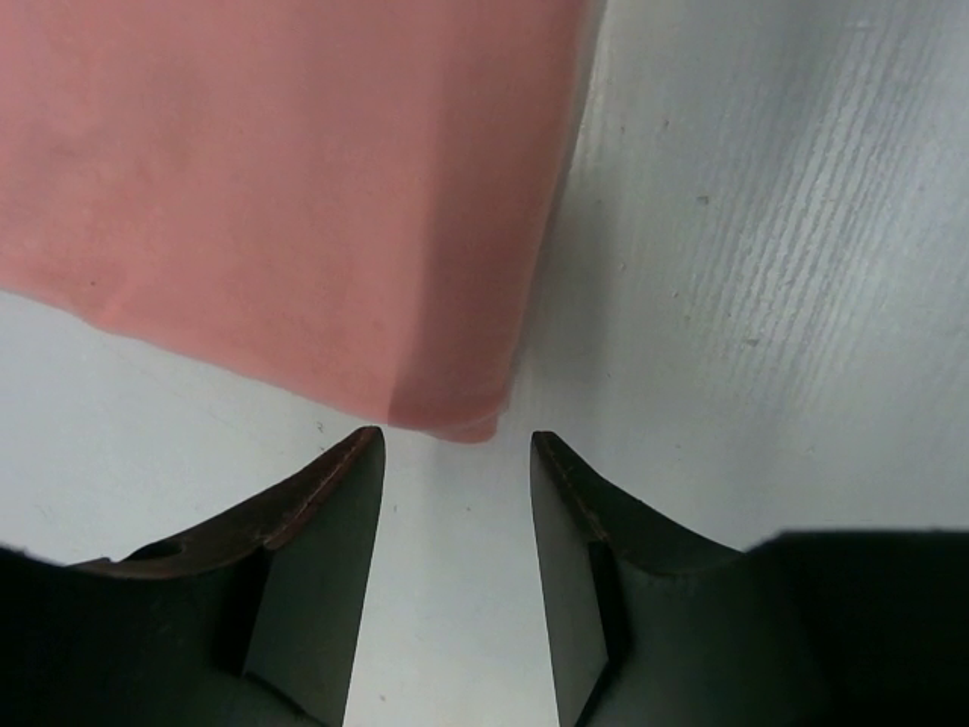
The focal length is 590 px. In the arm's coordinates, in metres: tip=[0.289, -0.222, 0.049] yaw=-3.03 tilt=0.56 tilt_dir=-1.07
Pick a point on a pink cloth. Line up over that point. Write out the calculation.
Pink cloth: pixel (294, 193)
Going straight down, the gripper lands at: (481, 397)
Offset right in the image ≈ -0.050 m
Offset up in the image ≈ 0.058 m
Image right, in the arm's axes = (cos(yaw), sin(yaw)) = (cos(-3.03), sin(-3.03)) = (-0.994, -0.111)
Image up, in the arm's axes = (-sin(yaw), cos(yaw)) = (0.111, -0.994)
Move = offset right · image right + offset up · image up = -0.050 · (-0.994, -0.111) + 0.058 · (0.111, -0.994) = (0.056, -0.052) m
New position = tip + move = (0.289, -0.222) + (0.056, -0.052) = (0.345, -0.274) m
Distance to move = √(0.056² + (-0.052)²) = 0.076 m
Lined up to begin with (within 0.02 m)? 0.076 ≥ 0.02, so no
